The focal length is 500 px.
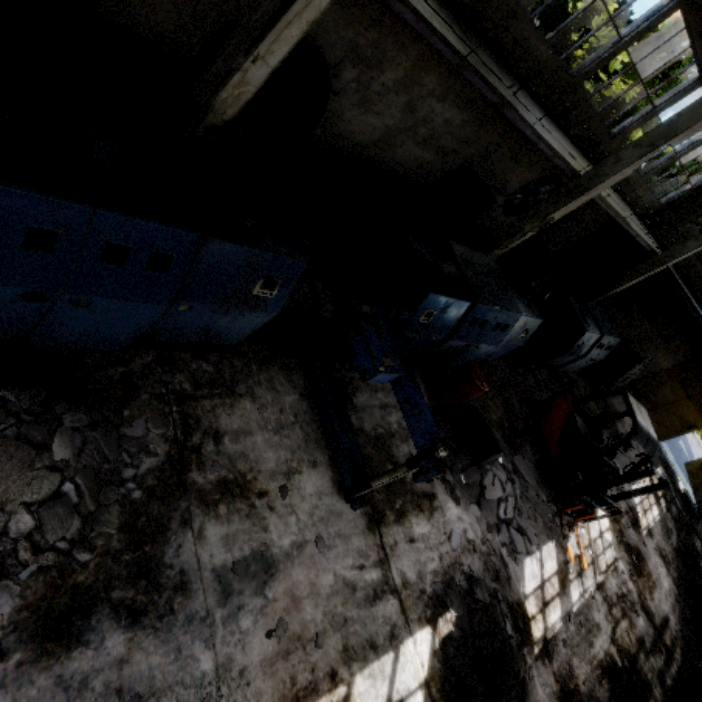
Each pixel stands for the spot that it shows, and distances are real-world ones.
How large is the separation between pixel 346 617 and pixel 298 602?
2.51ft

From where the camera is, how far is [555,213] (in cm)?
1203

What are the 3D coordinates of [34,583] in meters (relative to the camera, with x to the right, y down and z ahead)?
(-2.61, 1.88, 4.21)

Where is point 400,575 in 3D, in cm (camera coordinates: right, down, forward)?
(68, 311, 735)

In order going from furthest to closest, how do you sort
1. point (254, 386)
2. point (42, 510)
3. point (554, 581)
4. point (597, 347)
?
point (597, 347)
point (554, 581)
point (254, 386)
point (42, 510)

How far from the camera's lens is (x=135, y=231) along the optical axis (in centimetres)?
425

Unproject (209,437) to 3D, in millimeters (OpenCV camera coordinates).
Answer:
(-1693, 1005, 5995)

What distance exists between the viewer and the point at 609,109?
68.2 ft

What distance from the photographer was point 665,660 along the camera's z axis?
12520mm

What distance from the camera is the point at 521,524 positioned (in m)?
10.5

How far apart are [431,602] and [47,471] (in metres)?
5.62

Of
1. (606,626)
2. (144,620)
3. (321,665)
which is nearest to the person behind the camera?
(144,620)

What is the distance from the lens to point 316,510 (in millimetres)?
6731

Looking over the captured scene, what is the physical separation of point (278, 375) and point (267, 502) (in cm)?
181

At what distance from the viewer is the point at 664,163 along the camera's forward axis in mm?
17968

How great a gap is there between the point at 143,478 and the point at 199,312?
5.99 feet

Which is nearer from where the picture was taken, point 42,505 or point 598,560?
point 42,505

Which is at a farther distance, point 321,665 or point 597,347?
point 597,347

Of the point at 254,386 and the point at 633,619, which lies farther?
the point at 633,619

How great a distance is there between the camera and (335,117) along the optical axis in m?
10.8

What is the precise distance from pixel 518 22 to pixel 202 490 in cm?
1083

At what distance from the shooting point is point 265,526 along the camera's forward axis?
6.06m

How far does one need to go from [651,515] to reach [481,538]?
10.8 meters
